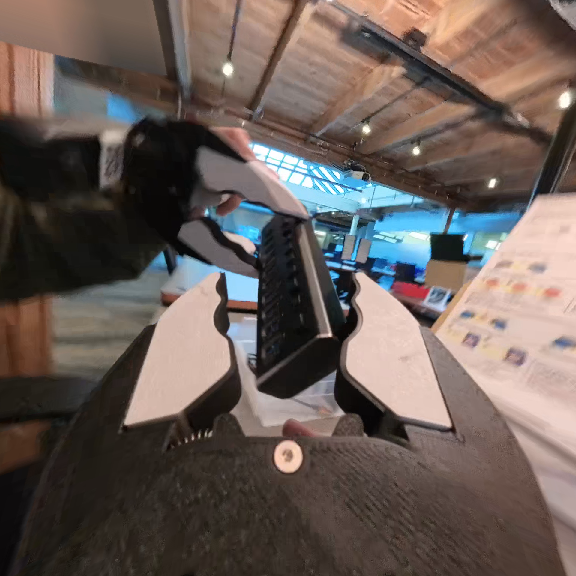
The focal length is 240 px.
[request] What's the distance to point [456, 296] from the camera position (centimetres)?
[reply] 50.7
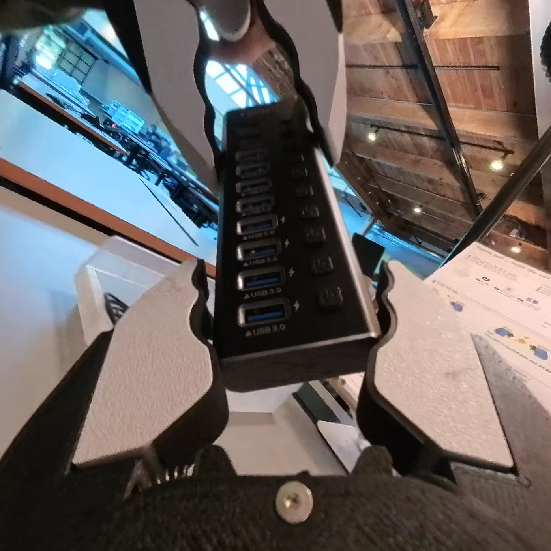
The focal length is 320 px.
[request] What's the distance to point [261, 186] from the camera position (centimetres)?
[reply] 14.3
